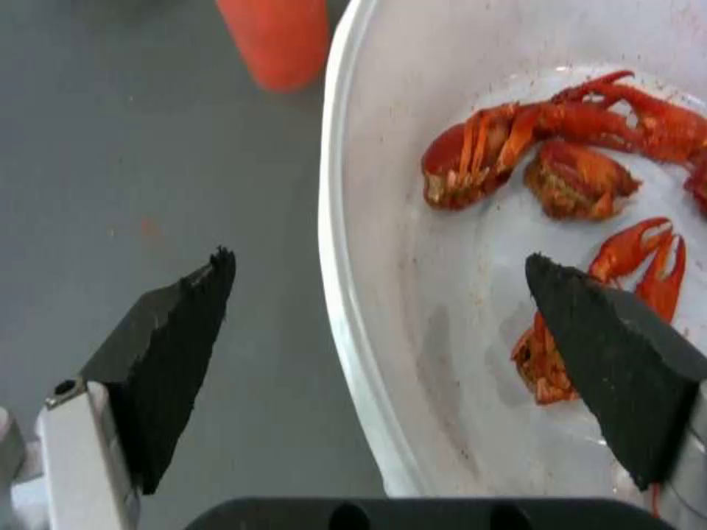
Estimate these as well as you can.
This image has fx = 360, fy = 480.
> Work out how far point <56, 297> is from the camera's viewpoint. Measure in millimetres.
Approximately 210 millimetres.
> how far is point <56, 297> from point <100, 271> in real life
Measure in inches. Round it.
Roughly 1 inch.
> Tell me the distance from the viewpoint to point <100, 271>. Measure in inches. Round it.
It's 8 inches away.
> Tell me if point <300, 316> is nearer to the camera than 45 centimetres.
yep
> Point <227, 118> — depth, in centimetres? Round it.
Estimated at 23 centimetres.
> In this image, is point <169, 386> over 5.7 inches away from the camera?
nope
